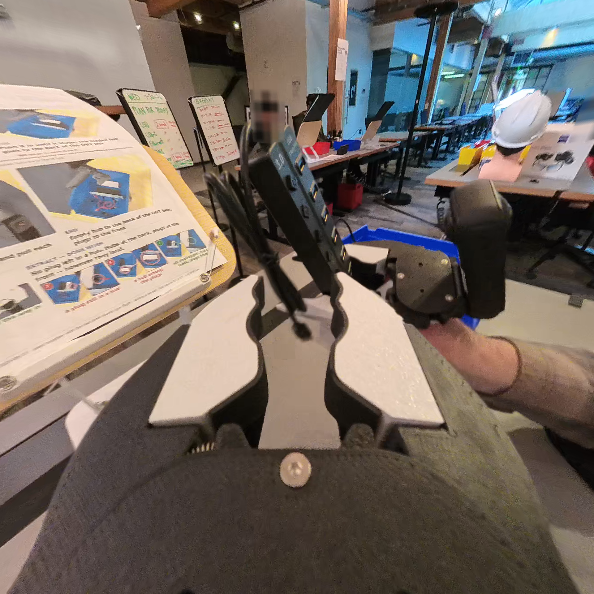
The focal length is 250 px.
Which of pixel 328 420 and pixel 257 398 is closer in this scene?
pixel 257 398

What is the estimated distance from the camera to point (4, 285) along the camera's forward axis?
0.228m

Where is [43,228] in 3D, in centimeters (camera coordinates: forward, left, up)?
(25.7, 26.1, 7.1)

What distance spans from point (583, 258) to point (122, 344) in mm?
3534

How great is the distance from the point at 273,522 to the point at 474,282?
0.652ft

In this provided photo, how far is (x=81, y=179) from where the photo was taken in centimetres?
29.1

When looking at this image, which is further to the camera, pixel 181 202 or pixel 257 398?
pixel 181 202

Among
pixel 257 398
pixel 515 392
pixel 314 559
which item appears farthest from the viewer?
pixel 515 392

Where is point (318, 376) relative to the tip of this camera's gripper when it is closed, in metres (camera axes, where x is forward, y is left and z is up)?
(0.253, -0.033, -0.138)

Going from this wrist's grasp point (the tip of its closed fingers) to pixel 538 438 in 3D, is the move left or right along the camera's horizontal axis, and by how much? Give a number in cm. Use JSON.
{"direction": "right", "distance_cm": 29.9}

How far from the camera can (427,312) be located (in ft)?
0.656

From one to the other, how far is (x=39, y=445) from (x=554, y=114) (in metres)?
6.312

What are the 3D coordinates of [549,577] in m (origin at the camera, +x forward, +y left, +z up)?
(0.040, -0.040, -0.045)

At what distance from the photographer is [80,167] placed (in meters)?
0.295

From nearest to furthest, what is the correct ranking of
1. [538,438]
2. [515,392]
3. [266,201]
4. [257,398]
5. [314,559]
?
1. [314,559]
2. [257,398]
3. [266,201]
4. [515,392]
5. [538,438]

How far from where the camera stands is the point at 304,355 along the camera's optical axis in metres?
0.433

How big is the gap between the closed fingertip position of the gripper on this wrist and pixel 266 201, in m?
0.061

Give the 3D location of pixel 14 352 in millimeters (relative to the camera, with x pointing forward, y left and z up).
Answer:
(216, 245, -48)

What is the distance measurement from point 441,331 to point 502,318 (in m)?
0.364

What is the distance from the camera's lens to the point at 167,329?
0.504m

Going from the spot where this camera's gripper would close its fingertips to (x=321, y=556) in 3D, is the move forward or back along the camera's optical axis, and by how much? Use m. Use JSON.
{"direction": "back", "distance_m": 0.103}

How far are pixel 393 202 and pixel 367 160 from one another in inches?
27.50

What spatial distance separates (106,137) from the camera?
1.083 ft

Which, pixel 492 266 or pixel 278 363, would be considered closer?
pixel 492 266

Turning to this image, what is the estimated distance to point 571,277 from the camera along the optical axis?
1.930 metres

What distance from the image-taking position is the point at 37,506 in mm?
280

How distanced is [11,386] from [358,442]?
0.933ft
